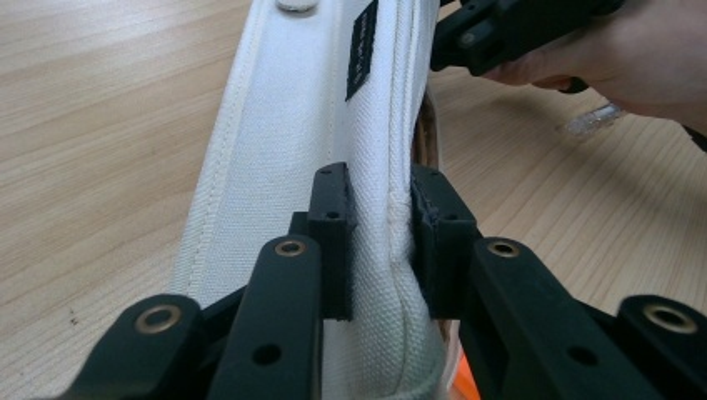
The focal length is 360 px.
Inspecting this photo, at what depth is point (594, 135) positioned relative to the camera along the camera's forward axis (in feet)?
0.857

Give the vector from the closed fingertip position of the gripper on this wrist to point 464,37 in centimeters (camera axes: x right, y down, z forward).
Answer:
(4.4, -6.7, 5.1)

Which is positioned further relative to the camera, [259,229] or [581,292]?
[581,292]

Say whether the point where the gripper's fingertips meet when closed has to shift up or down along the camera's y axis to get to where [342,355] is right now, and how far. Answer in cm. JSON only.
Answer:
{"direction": "down", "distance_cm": 4.3}

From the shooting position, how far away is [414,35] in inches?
4.72

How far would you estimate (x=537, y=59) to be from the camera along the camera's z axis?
18.0 centimetres

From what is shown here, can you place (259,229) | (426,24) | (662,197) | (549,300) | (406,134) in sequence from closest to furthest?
(549,300) < (406,134) < (426,24) < (259,229) < (662,197)

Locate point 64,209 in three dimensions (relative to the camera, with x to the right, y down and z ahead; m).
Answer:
(-0.124, 0.004, 0.153)

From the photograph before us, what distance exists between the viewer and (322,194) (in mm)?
92

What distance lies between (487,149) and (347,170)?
0.151m

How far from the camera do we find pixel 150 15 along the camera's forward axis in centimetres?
21.5

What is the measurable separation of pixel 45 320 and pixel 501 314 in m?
0.159

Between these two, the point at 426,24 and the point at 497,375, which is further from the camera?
the point at 426,24

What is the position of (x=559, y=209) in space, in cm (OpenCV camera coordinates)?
(12.5, 0.5, 22.0)

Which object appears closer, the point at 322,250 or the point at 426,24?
the point at 322,250

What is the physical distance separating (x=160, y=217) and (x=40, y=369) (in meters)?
0.067

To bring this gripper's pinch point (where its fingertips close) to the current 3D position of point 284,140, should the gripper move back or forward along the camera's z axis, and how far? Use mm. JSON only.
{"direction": "forward", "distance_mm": 76}

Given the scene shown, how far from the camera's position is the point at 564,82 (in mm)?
210

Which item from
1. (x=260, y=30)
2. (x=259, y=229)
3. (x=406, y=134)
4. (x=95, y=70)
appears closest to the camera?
(x=406, y=134)

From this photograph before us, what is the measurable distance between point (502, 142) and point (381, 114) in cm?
15.8

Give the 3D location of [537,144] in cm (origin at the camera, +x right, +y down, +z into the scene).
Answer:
(12.4, -3.8, 24.2)

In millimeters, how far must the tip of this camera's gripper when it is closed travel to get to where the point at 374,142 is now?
13

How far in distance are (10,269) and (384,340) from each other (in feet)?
0.494

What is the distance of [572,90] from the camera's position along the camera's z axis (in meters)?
0.220

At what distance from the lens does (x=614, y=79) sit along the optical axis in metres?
0.183

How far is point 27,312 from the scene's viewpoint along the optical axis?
134 millimetres

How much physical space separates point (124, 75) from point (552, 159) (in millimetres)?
261
